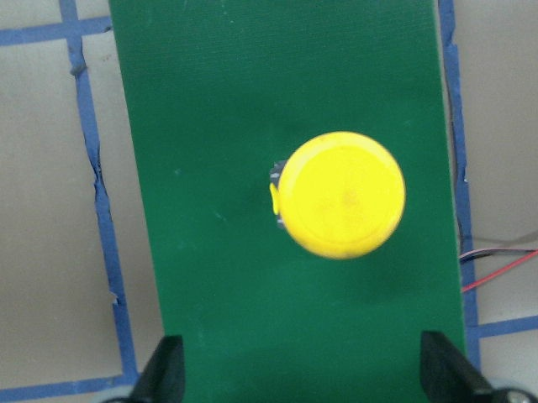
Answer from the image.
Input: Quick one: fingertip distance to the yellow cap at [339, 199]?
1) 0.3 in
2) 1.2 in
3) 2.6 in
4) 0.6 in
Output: 3) 2.6 in
